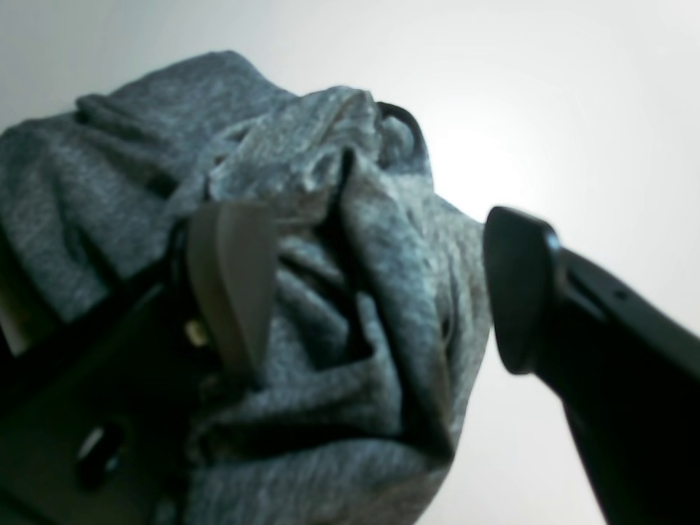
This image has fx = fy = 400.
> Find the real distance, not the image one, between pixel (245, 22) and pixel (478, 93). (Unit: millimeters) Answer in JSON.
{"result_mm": 149}
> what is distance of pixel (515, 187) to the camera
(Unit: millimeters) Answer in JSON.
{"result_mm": 214}
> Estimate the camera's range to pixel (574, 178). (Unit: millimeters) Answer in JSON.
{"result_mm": 218}
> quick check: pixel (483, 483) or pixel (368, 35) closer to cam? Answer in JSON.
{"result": "pixel (483, 483)"}
